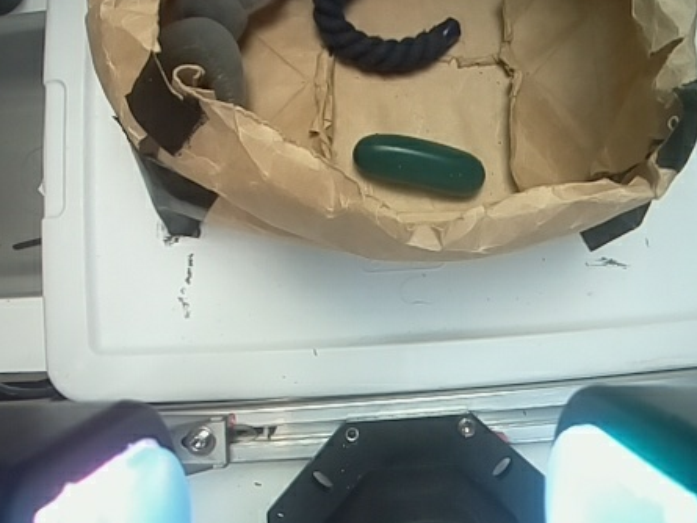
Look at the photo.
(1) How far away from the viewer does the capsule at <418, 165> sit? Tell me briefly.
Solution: 27.4 centimetres, roughly.
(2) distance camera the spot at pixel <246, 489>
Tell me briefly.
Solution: 28.2 centimetres or so.
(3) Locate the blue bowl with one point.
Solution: There isn't a blue bowl in this view.
